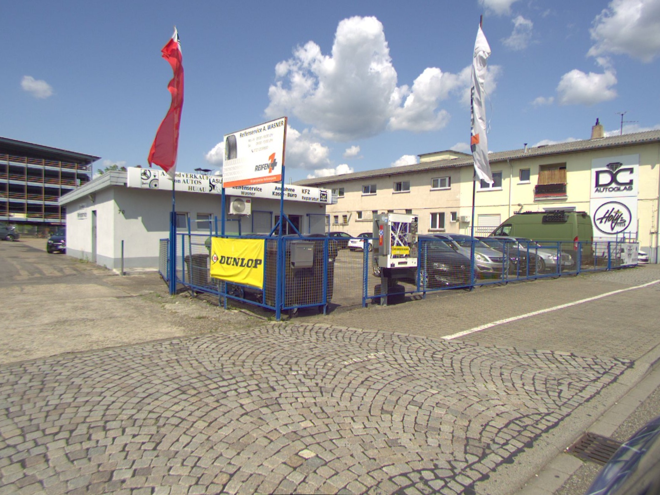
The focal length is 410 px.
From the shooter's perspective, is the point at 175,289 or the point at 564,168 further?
the point at 564,168

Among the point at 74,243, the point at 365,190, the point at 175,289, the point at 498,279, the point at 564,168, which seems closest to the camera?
the point at 175,289

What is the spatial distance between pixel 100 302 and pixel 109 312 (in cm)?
140

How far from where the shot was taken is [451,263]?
32.4ft

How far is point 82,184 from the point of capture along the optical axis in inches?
602

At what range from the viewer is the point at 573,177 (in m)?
29.0

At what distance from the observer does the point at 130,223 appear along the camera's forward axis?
13628 mm

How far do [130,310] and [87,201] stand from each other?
10946 mm

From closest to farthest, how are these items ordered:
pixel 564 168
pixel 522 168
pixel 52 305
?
pixel 52 305
pixel 564 168
pixel 522 168

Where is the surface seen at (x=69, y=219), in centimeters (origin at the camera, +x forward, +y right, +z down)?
(1847, -1219, -125)

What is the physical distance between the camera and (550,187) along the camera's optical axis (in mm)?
29835

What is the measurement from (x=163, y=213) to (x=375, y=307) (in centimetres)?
978

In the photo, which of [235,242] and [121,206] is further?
[121,206]

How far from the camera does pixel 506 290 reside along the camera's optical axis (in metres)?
10.5

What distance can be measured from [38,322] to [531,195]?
1255 inches

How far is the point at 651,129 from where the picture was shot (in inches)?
1159

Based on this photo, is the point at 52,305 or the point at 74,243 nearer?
the point at 52,305

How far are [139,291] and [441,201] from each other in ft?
101

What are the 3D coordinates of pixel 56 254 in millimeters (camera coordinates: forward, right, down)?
(20036, -13886, 363)

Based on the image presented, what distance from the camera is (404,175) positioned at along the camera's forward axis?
39.4 m

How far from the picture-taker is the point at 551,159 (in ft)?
98.4

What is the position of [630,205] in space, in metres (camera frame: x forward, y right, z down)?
(26.70, 18.70, -2.56)

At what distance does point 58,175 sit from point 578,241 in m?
82.4
